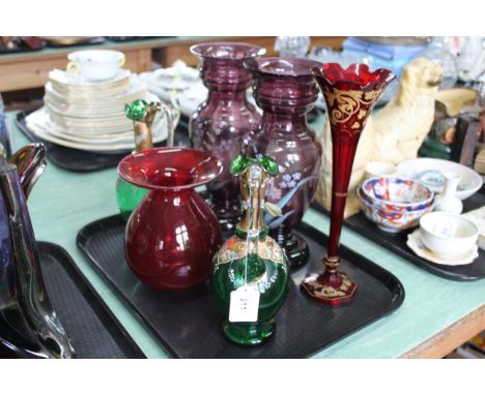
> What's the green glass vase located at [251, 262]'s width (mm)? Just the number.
93
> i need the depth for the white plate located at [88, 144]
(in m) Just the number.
1.584
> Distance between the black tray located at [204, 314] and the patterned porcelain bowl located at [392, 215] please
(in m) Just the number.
0.359
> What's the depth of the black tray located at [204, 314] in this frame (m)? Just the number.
1.138
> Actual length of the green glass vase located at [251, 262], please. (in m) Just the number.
0.237
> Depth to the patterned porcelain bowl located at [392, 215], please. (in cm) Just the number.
130.4
